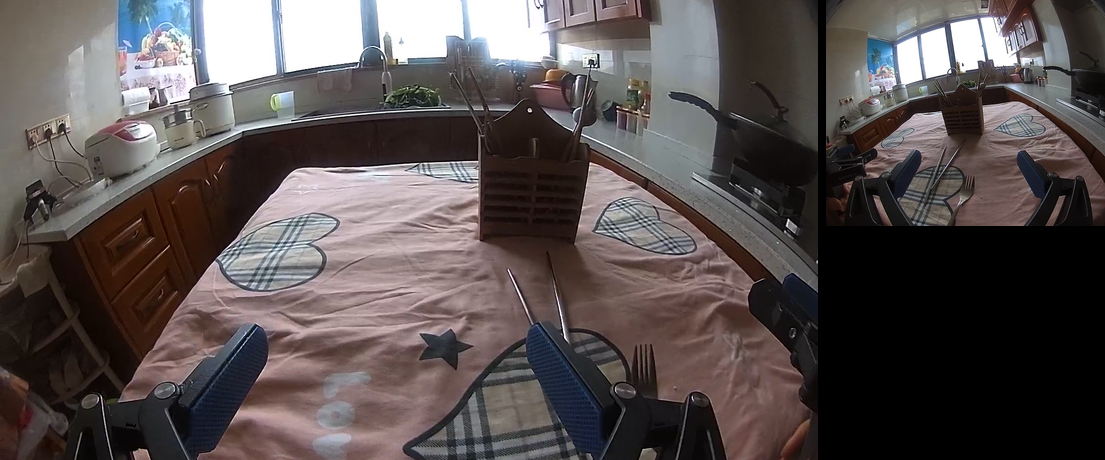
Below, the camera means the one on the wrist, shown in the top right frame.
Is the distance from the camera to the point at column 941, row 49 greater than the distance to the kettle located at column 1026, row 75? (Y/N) Y
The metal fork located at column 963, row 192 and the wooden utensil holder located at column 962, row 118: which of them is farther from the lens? wooden utensil holder
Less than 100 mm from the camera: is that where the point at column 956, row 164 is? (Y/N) N
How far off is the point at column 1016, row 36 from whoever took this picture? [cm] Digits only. 117.5
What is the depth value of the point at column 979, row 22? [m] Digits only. 1.814
